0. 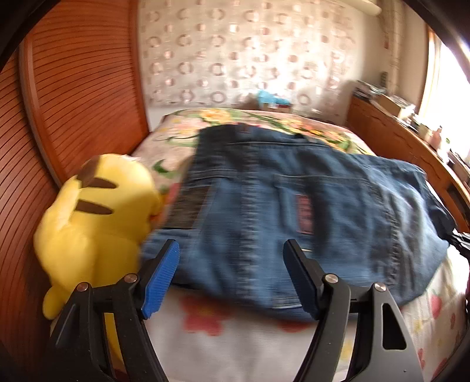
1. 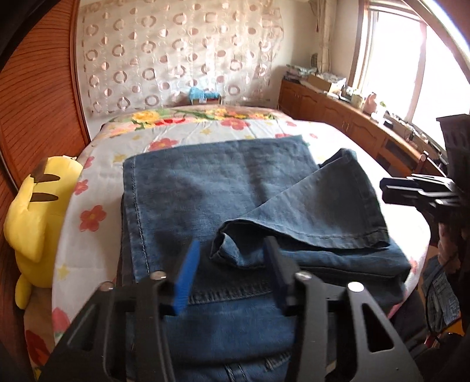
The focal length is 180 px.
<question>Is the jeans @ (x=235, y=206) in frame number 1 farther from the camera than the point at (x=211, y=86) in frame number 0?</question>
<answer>no</answer>
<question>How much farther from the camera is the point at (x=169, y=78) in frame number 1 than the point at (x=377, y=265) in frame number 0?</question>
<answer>1341 mm</answer>
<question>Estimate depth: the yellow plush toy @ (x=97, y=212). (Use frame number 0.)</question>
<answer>289 mm</answer>
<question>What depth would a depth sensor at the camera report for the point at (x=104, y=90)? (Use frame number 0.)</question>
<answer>492 mm</answer>
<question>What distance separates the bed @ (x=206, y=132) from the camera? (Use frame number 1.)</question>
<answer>342 mm</answer>
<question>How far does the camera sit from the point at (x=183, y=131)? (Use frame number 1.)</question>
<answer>339 mm</answer>
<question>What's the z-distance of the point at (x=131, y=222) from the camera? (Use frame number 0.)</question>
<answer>355 mm</answer>
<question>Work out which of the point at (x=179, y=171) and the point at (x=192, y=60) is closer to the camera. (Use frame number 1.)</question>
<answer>the point at (x=179, y=171)</answer>
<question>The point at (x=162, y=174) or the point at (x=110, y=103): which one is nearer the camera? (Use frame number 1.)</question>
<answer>the point at (x=162, y=174)</answer>
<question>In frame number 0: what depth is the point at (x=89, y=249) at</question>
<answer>229 mm</answer>
